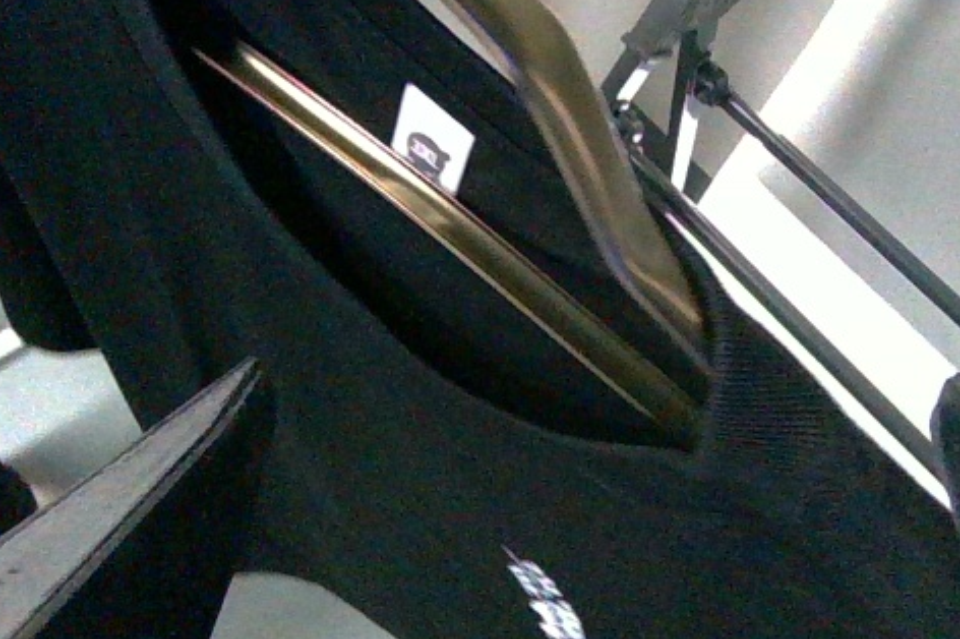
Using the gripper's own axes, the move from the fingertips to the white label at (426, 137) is 0.028 m to the left, 0.006 m up and 0.076 m forward.
